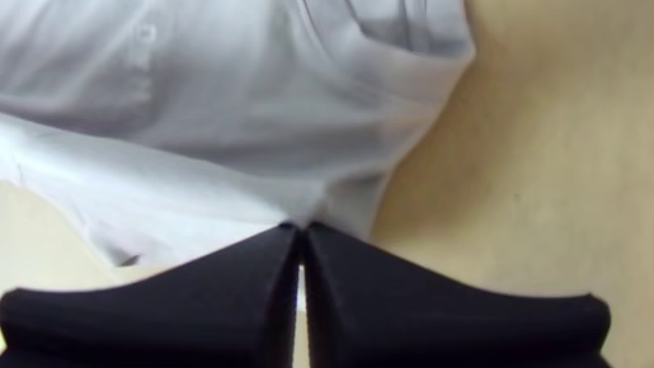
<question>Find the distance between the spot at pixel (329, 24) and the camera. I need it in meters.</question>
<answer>Roughly 0.179 meters</answer>
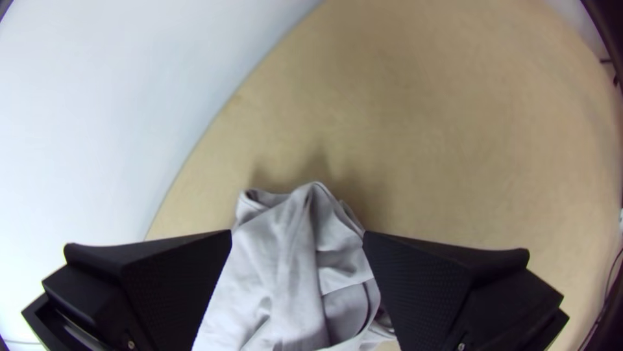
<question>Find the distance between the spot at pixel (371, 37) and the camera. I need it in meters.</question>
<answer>Roughly 0.240 meters</answer>
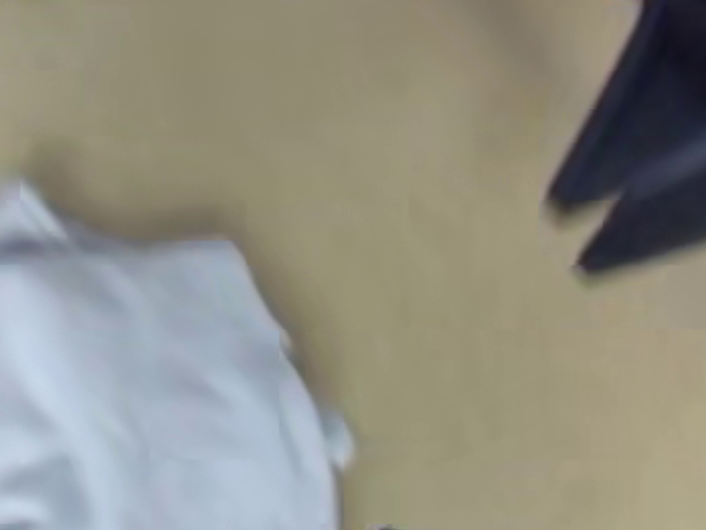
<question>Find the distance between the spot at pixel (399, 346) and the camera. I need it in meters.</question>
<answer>Roughly 0.337 meters</answer>
